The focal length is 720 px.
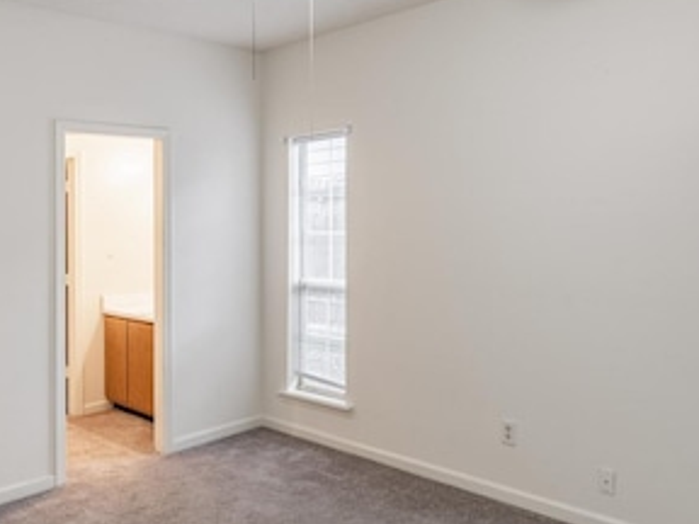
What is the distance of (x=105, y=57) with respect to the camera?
14.5 feet

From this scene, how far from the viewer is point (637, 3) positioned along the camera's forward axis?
10.4 ft

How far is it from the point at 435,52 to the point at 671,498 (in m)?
2.62

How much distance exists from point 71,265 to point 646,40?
14.7 feet

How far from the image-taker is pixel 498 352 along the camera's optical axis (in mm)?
3826

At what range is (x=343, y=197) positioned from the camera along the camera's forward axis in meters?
4.71

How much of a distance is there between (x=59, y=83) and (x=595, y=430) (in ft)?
11.5

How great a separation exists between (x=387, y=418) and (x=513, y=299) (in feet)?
3.97

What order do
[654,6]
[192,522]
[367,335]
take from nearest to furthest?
[654,6] < [192,522] < [367,335]

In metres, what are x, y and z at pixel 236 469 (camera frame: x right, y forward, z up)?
(-0.67, 4.43, -1.26)

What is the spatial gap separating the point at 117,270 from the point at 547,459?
153 inches

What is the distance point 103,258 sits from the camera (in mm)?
5913

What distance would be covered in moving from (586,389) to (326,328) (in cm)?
194

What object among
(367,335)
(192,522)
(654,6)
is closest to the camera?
(654,6)

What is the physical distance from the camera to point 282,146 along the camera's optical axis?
5.10m

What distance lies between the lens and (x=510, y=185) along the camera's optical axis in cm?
373

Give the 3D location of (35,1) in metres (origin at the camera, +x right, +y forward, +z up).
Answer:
(-1.71, 4.03, 1.43)

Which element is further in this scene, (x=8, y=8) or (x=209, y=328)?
(x=209, y=328)

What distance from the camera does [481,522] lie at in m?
3.56

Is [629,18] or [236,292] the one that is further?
[236,292]

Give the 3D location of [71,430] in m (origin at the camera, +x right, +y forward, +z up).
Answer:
(-2.01, 5.41, -1.23)

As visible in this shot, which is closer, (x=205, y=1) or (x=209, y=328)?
(x=205, y=1)

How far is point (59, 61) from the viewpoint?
4.24 meters
